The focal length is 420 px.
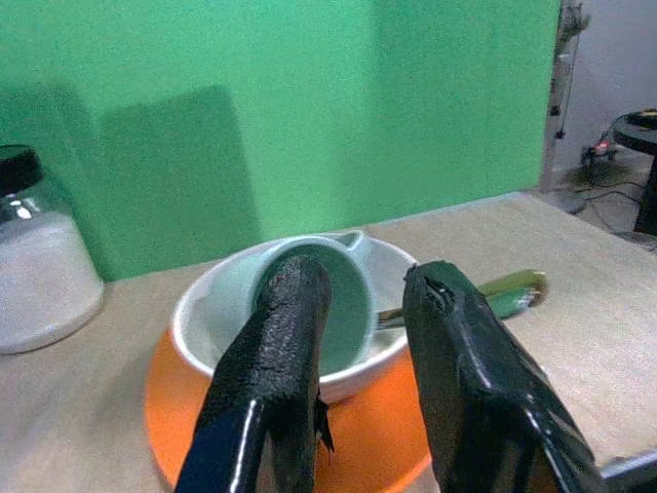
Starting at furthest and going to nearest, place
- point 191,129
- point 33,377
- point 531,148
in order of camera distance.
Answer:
point 531,148
point 191,129
point 33,377

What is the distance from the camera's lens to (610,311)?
331 millimetres

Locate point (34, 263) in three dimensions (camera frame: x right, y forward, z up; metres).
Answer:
(-0.250, 0.353, -0.016)

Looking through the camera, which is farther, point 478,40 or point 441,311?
point 478,40

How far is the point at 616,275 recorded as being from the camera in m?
0.373

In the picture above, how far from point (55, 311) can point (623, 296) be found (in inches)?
19.14

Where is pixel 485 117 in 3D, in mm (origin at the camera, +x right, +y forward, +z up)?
(183, 503, 151)

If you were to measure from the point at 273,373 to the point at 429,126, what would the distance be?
472mm

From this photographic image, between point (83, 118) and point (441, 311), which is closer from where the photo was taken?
point (441, 311)

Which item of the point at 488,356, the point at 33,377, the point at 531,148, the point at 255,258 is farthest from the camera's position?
the point at 531,148

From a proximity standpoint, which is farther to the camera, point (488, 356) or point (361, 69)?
point (361, 69)

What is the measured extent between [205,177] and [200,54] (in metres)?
0.118

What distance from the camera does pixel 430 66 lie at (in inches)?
18.12

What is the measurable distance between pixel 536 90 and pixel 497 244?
20.6 centimetres

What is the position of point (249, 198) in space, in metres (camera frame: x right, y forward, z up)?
(-0.091, 0.466, 0.050)

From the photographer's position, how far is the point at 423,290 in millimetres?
84

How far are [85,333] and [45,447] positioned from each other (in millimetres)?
127

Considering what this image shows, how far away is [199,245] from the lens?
472 mm

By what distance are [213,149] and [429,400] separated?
405mm

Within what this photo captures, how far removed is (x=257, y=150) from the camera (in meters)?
0.448

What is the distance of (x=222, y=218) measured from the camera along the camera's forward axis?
0.467 m

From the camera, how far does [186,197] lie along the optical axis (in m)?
0.448

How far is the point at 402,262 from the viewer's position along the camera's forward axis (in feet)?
0.953
